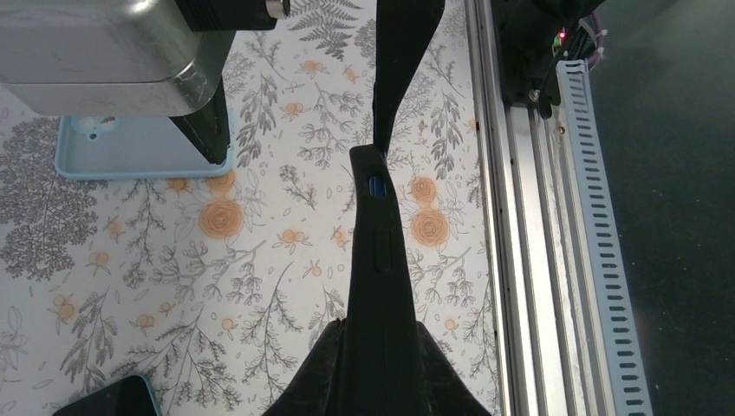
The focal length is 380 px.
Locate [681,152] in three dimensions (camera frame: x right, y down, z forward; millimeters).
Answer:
(384, -66, 456)

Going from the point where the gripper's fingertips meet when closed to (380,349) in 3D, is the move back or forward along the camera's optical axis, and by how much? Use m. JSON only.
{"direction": "back", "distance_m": 0.026}

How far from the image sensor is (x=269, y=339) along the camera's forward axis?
0.327 m

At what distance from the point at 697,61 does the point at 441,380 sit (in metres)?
0.661

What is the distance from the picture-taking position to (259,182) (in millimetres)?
367

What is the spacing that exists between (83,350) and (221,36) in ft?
1.104

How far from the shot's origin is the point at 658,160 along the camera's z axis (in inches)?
17.60

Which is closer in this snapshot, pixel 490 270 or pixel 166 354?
pixel 166 354

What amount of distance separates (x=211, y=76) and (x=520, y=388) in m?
0.379

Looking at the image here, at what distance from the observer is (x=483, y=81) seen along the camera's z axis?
1.462 feet

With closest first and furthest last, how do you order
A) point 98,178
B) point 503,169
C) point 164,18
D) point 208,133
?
point 164,18 < point 208,133 < point 98,178 < point 503,169

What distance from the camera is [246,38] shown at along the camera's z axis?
0.412 meters

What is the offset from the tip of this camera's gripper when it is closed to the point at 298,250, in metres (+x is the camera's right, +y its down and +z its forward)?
(-0.068, 0.007, 0.259)

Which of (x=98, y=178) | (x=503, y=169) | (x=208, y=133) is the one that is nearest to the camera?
(x=208, y=133)

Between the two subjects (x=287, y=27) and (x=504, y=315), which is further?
(x=287, y=27)

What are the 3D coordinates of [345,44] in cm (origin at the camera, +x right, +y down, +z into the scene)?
(-2.7, -18.7, 43.0)

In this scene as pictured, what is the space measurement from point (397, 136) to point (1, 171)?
1.210 feet

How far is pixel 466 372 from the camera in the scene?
346 millimetres

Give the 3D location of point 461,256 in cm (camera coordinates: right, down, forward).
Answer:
(9.3, 5.0, 37.8)

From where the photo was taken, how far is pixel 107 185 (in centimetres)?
34.3

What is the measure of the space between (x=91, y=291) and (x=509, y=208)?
0.401 m

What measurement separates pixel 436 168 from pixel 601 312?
0.223 m

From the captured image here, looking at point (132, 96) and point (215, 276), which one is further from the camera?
point (215, 276)

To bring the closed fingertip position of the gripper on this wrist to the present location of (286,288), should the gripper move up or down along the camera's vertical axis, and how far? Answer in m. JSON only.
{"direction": "down", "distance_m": 0.040}

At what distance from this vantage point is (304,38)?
16.67 inches

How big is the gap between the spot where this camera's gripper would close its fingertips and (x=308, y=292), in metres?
0.259

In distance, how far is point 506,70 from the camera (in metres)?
0.440
